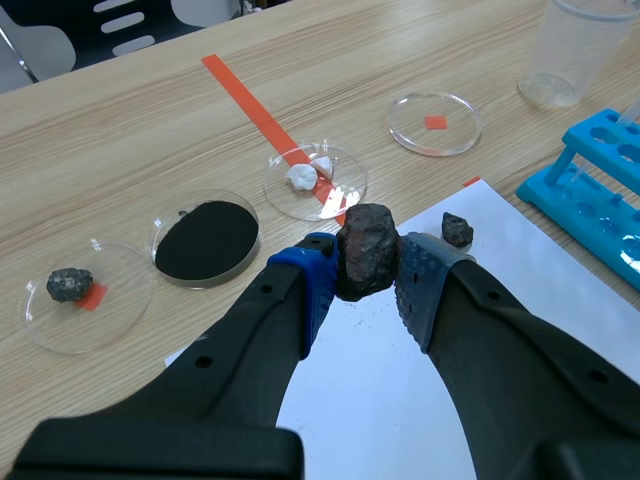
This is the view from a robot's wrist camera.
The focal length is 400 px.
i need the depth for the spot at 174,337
25.9 cm.
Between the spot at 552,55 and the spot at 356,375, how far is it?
33.9 cm.
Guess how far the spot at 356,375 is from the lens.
24.5 cm.
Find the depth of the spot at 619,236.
28.8 cm.
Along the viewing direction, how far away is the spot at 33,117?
38.9 cm.
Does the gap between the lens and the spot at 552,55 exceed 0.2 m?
Yes.
